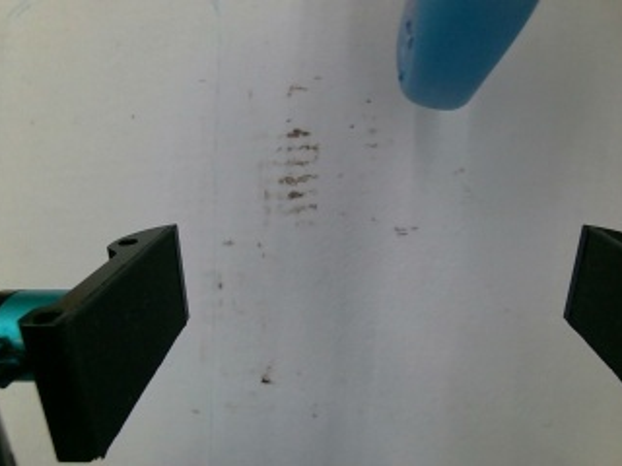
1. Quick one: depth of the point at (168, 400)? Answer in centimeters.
Around 31.6 cm.
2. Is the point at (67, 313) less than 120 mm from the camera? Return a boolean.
True
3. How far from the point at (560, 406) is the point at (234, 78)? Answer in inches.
roughly 12.9 in
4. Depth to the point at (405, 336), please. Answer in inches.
11.5 in, roughly.
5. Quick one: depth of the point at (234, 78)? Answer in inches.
That's 12.6 in.
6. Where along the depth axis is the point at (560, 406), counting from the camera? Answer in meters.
I'd say 0.274 m.
